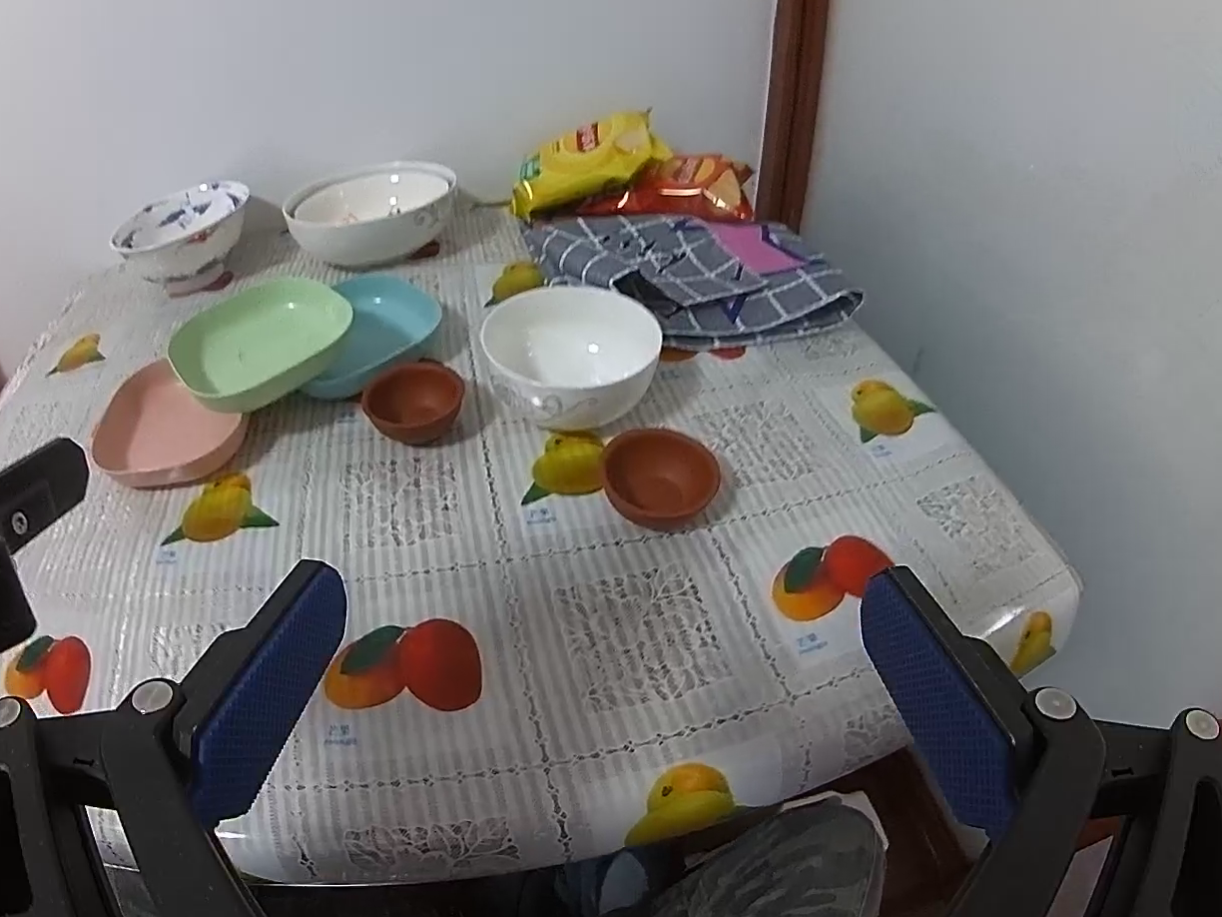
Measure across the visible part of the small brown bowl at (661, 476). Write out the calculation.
Actual size ≈ 7.0 cm
Edges: (602, 478), (720, 478)
Size in pixels = 720 - 602 = 118 px
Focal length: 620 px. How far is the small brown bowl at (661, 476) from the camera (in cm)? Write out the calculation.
Distance from the camera = focal length × actual size / size in pixels = 620 × 7.0 / 118 = 36.8 cm
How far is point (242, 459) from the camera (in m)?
0.39
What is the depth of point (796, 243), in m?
0.58
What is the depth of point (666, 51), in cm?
70.0
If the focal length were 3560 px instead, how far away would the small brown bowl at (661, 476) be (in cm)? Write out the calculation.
Distance from the camera = focal length × actual size / size in pixels = 3560 × 7.0 / 118 = 211.2 cm
